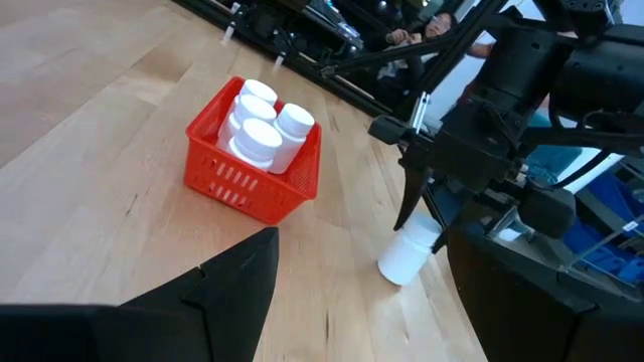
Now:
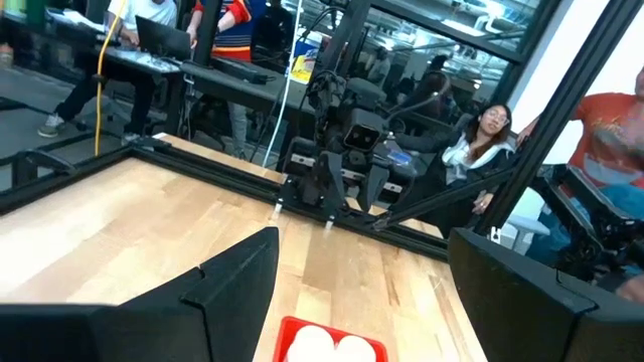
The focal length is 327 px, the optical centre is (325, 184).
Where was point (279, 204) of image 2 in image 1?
[231, 27]
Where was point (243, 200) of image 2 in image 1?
[190, 14]
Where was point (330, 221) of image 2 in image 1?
[281, 57]
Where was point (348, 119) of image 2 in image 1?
out of view
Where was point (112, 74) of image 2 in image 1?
out of view
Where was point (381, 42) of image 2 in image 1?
out of view
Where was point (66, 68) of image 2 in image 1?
out of view
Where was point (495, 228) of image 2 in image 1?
[426, 94]
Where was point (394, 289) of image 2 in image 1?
[335, 122]
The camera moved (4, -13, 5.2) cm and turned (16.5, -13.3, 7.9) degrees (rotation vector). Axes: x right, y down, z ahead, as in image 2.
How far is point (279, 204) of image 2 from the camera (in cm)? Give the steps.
In image 1: (231, 27)
Lens distortion: small
Without the rotation = (231, 27) rotated by (-16.5, 13.3, -7.9) degrees = (302, 143)
Disparity in y = 143 - 204 = -61 px
Pixels from centre = 143 - 184 = -41 px
Depth = (focal length * move down - pixels from centre * move ahead) / disparity = (327 * (-13) - (-41) * 5.2) / (-61) = (-4251 - (-213.2)) / (-61) = -4037.8 / (-61) = 66.2 cm
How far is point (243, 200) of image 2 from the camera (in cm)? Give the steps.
In image 1: (190, 14)
Lens distortion: small
Without the rotation = (190, 14) rotated by (-16.5, 13.3, -7.9) degrees = (268, 139)
Disparity in y = 139 - 200 = -61 px
Pixels from centre = 139 - 184 = -45 px
Depth = (focal length * move down - pixels from centre * move ahead) / disparity = (327 * (-13) - (-45) * 5.2) / (-61) = (-4251 - (-234)) / (-61) = -4017 / (-61) = 65.9 cm
